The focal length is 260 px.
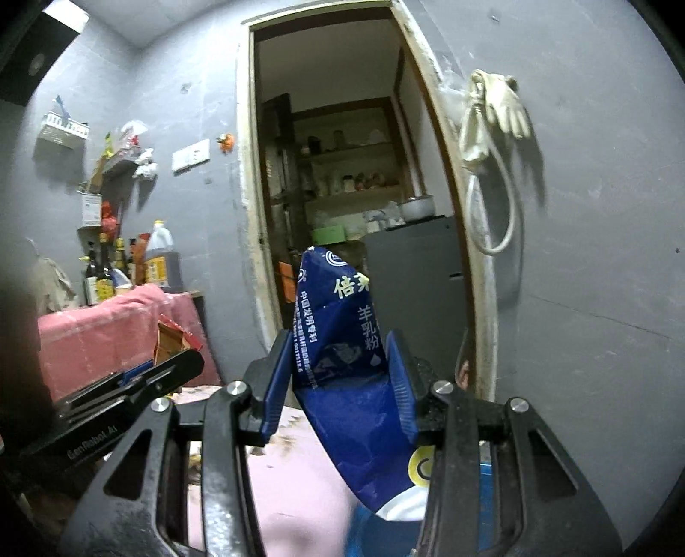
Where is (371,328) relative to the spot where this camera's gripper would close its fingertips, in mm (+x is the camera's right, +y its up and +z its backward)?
(14, 12, 19)

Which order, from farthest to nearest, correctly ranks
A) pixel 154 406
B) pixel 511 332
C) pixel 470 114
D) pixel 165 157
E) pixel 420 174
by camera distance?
pixel 420 174
pixel 165 157
pixel 511 332
pixel 470 114
pixel 154 406

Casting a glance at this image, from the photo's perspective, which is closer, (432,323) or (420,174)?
(432,323)

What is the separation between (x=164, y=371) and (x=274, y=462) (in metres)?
0.284

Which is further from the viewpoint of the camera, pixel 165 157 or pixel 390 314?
pixel 390 314

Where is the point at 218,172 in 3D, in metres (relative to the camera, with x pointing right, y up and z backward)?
(-0.415, 0.348, -0.803)

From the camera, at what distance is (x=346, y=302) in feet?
0.357

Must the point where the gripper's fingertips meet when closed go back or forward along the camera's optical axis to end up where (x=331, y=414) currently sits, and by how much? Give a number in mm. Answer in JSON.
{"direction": "back", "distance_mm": 32}

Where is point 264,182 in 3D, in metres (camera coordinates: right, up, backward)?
(-0.262, 0.324, -0.884)

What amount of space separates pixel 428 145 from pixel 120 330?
173.6cm

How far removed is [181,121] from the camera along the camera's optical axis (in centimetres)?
80.1

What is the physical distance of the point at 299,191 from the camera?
164.0cm

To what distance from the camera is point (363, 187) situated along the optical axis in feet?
6.640

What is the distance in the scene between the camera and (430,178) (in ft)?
5.153

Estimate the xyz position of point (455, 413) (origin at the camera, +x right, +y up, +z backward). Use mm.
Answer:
(35, -41, -64)

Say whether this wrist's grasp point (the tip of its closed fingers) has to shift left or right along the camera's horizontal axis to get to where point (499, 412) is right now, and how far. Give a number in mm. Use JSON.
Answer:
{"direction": "right", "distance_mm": 52}

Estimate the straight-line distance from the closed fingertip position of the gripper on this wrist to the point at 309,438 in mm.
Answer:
329

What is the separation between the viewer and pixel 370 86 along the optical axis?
174.9 cm

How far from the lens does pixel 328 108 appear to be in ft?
6.410

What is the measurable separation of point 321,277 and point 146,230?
1.064 m

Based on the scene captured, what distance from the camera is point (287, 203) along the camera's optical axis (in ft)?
5.350

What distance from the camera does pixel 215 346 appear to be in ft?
2.739

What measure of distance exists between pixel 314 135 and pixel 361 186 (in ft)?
2.040

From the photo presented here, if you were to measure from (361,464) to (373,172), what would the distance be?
2.136 meters

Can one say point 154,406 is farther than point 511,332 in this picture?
No

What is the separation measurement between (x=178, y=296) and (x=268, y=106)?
5.186 feet

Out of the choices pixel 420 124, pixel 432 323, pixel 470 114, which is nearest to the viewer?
pixel 470 114
